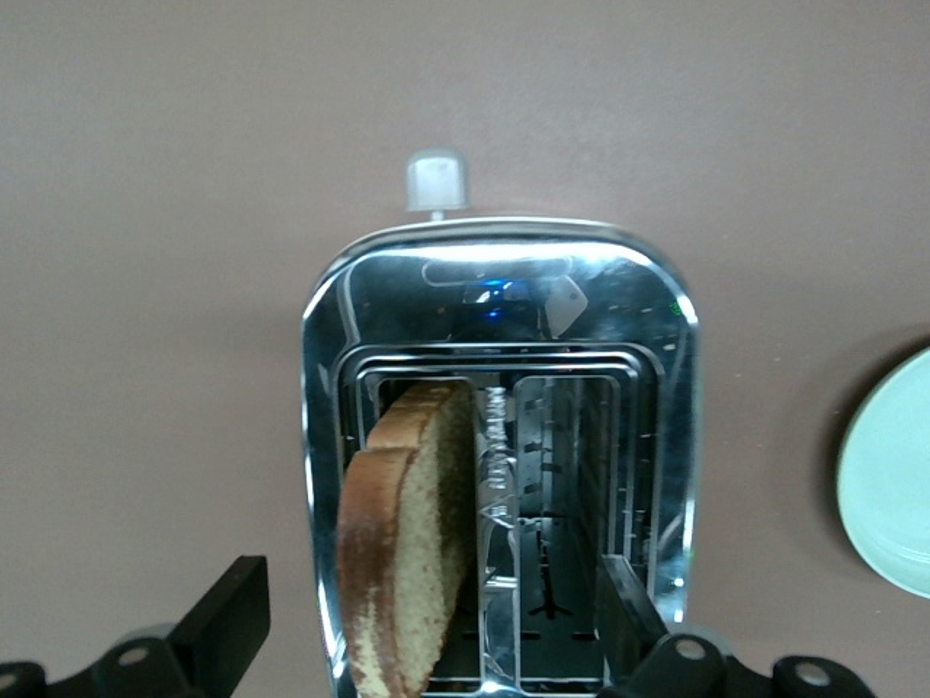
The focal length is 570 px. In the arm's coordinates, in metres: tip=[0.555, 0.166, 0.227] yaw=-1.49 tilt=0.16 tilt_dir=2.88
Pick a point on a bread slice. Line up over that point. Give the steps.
Bread slice: pixel (404, 546)
Where the gripper would land: (454, 463)
Error right in the picture: about -0.012 m
Error up in the picture: about -0.005 m
Picture right, in the arm's axes = (cos(yaw), sin(yaw)) = (cos(-1.49), sin(-1.49)) = (0.081, -0.997)
Picture up, in the arm's axes = (-sin(yaw), cos(yaw)) = (0.997, 0.081)
Move = error right * picture right + error up * picture up = -0.012 * (0.081, -0.997) + (-0.005) * (0.997, 0.081) = (-0.006, 0.012) m
New position = tip + move = (0.555, 0.166) + (-0.006, 0.012) = (0.549, 0.178) m
Length of the move = sqrt((-0.006)^2 + 0.012^2) = 0.013 m
Lined up before the move (within 0.02 m)? 0.013 < 0.02, so yes
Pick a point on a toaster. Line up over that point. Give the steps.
Toaster: pixel (563, 319)
Where the gripper would land: (454, 463)
Error right in the picture: about 0.041 m
Error up in the picture: about 0.064 m
Picture right, in the arm's axes = (cos(yaw), sin(yaw)) = (cos(-1.49), sin(-1.49)) = (0.081, -0.997)
Picture up, in the arm's axes = (-sin(yaw), cos(yaw)) = (0.997, 0.081)
Move = error right * picture right + error up * picture up = 0.041 * (0.081, -0.997) + 0.064 * (0.997, 0.081) = (0.067, -0.036) m
New position = tip + move = (0.555, 0.166) + (0.067, -0.036) = (0.622, 0.130) m
Length of the move = sqrt(0.067^2 + (-0.036)^2) = 0.076 m
Lined up before the move (within 0.02 m)? 0.076 >= 0.02, so no
